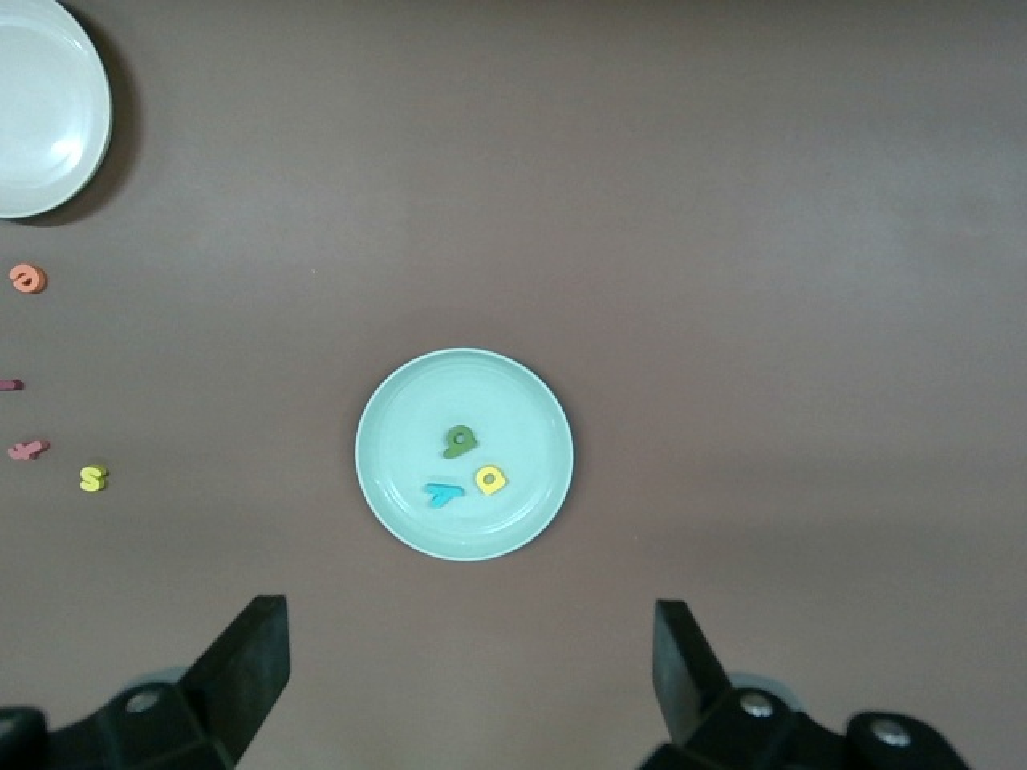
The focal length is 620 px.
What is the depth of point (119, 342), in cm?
58.5
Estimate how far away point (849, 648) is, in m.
0.605
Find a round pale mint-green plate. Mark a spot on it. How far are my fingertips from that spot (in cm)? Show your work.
Where the fingertips would meet: pixel (476, 613), depth: about 16.4 cm
Round pale mint-green plate: pixel (483, 392), depth: about 57.5 cm
Forward = object depth - fingertip depth = 57.5 - 16.4 = 41.1 cm
Right of the fingertips: about -2.0 cm
Down from the fingertips: about -5.5 cm
Total distance = sqrt(forward^2 + right^2 + down^2) = sqrt(41.1^2 + (-2.0)^2 + (-5.5)^2) = 41.5 cm
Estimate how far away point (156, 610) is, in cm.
61.9
